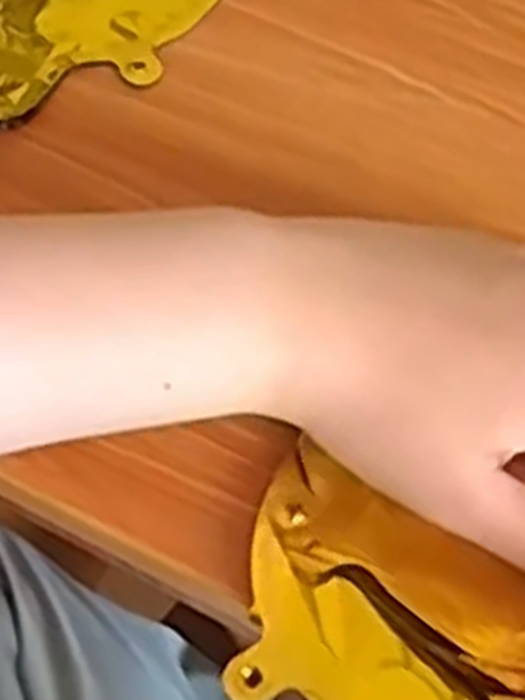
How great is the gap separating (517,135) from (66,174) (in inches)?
6.36

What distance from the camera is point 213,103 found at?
41.6 centimetres

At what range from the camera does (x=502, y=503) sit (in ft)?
1.044

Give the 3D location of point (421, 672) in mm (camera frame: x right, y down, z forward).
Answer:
(41, 83, 314)

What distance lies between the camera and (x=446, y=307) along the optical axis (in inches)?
12.48

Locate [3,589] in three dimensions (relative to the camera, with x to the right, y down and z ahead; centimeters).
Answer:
(-11.0, 10.1, 50.7)

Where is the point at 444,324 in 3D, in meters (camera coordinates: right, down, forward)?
(0.049, -0.007, 0.315)

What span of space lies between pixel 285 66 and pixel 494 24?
82mm

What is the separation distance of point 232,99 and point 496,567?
187 mm

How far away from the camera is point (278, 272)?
316 millimetres

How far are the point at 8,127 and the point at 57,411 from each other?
0.142m

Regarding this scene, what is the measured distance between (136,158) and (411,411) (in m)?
0.154

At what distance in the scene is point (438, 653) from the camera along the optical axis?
31.7cm

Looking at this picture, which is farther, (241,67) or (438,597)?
(241,67)

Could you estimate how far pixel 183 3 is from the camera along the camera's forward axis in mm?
435

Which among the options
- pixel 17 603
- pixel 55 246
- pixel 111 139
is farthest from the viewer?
pixel 17 603

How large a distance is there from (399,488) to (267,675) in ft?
0.196

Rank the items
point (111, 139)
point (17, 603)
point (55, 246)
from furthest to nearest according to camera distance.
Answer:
1. point (17, 603)
2. point (111, 139)
3. point (55, 246)

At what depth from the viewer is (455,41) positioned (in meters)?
0.429

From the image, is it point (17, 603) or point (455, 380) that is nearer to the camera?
point (455, 380)

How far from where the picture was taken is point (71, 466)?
0.355 metres

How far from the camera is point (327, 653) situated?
31.9cm

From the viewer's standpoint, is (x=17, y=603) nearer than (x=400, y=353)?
No
